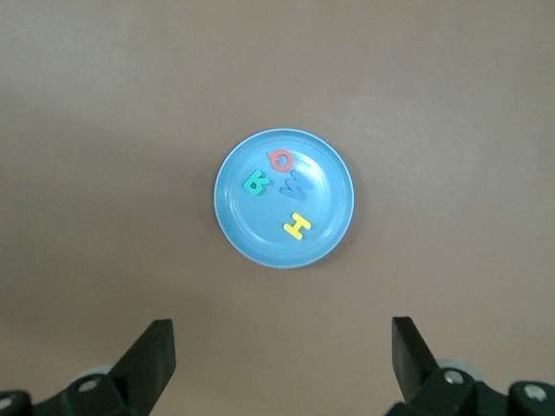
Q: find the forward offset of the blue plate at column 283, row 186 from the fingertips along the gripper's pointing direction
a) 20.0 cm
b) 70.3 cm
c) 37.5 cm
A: c
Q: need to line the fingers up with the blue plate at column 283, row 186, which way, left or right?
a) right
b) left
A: b
